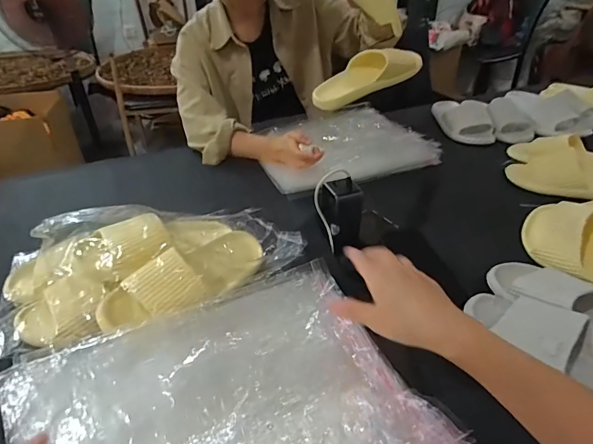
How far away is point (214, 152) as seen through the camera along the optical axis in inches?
38.49

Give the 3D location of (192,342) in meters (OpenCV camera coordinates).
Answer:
(-0.122, 0.142, 0.455)

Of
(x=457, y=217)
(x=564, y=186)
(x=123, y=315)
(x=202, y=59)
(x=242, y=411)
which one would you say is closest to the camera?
(x=242, y=411)

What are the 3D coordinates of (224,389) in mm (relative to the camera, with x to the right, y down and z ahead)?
(-80, 185, 428)

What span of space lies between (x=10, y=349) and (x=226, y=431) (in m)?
0.324

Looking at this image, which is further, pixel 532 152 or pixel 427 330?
pixel 532 152

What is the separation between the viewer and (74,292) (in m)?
0.528

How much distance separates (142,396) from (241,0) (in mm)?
1007

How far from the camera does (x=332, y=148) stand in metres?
1.096

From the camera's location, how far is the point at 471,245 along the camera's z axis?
71.5 cm

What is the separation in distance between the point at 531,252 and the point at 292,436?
1.668 ft

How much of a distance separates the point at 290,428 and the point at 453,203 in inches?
22.54

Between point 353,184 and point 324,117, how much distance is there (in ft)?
1.991

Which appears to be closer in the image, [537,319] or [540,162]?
[537,319]

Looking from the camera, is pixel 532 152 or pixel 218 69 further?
pixel 218 69

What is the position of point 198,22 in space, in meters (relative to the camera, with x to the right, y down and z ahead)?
(-0.275, -0.553, 1.124)

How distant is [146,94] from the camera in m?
2.682

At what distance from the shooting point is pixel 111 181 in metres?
0.913

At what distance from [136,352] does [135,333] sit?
0.93 inches

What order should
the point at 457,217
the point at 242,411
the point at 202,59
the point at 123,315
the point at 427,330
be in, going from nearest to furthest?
the point at 427,330 → the point at 242,411 → the point at 123,315 → the point at 457,217 → the point at 202,59

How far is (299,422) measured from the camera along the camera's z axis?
0.399m

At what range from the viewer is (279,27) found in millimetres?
1162

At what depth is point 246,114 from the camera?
123.1 centimetres
